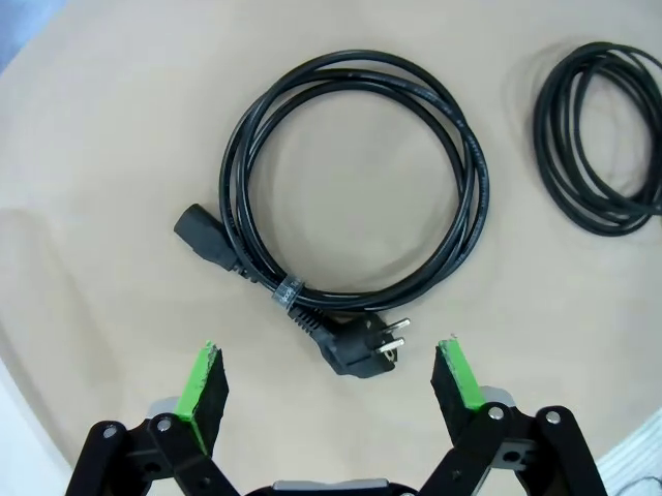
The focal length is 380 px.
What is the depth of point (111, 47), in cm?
21.1
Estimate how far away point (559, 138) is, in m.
0.205
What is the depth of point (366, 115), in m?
0.215
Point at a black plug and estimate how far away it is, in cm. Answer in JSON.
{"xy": [359, 346], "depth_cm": 20.8}
